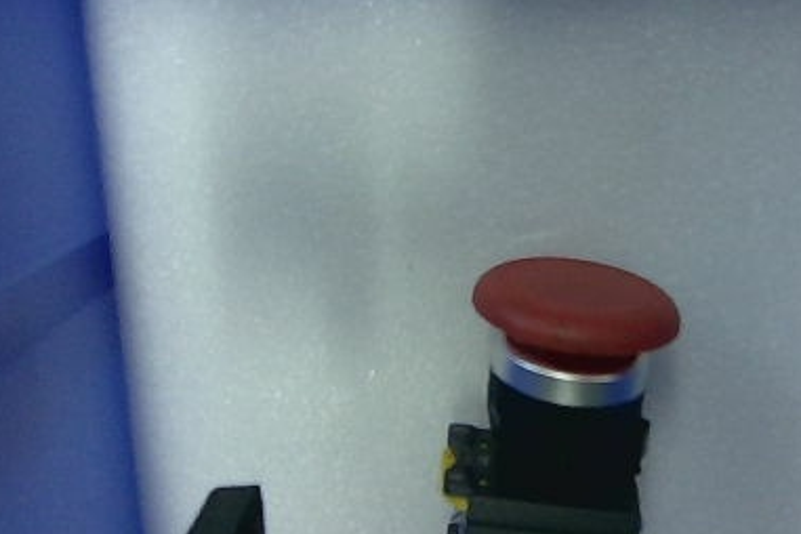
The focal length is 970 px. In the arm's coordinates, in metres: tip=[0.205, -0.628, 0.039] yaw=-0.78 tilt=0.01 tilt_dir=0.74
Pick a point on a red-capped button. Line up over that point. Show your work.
Red-capped button: at (570, 314)
Spot straight below the gripper: (568, 486)
Error right in the picture ≈ 0.001 m
Error up in the picture ≈ 0.030 m
Picture right, in the arm's axes = (cos(yaw), sin(yaw)) = (cos(-0.78), sin(-0.78)) = (0.711, -0.703)
Picture up, in the arm's axes = (-sin(yaw), cos(yaw)) = (0.703, 0.711)
Move = error right * picture right + error up * picture up = 0.001 * (0.711, -0.703) + 0.030 * (0.703, 0.711) = (0.022, 0.021) m
Target = tip + move = (0.205, -0.628) + (0.022, 0.021) = (0.227, -0.607) m
Length of the move = sqrt(0.022^2 + 0.021^2) = 0.030 m
Lined up before the move (within 0.02 m)? 0.030 >= 0.02, so no
